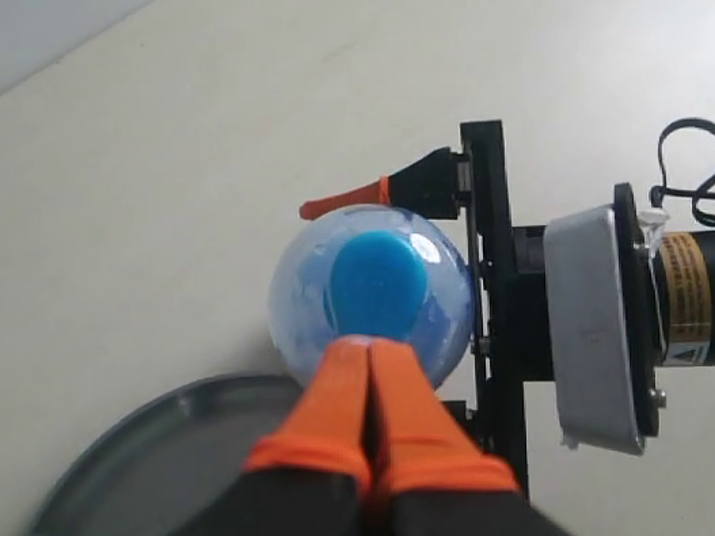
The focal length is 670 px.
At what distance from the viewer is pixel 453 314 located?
0.261 m

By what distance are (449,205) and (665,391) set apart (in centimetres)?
25.2

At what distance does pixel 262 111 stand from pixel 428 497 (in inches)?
18.30

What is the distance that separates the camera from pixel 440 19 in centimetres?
56.1

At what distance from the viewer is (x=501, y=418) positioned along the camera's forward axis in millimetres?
270

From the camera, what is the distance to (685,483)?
0.430 meters

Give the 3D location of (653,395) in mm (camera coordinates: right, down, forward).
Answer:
(88, 38, 202)

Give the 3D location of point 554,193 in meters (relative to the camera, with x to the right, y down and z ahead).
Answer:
(0.150, -0.057, 0.504)

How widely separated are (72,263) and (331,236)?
0.264 meters

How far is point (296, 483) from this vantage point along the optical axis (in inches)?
2.97

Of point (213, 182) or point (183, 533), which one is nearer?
point (183, 533)

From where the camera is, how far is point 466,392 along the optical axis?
0.440 m

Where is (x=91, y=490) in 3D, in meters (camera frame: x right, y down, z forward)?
(-0.147, 0.123, 0.387)

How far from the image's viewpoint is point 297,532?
0.066m

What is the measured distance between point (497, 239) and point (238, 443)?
0.223 m

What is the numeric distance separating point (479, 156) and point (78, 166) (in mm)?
316

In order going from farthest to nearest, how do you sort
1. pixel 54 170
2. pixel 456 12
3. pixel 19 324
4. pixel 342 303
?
pixel 456 12 → pixel 54 170 → pixel 19 324 → pixel 342 303

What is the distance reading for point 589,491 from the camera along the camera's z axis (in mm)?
423

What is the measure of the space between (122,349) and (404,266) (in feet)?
0.880

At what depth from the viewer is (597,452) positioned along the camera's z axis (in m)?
0.432

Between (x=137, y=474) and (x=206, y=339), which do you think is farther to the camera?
(x=206, y=339)

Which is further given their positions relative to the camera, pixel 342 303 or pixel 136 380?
pixel 136 380

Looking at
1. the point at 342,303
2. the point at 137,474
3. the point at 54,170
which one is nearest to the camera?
the point at 342,303
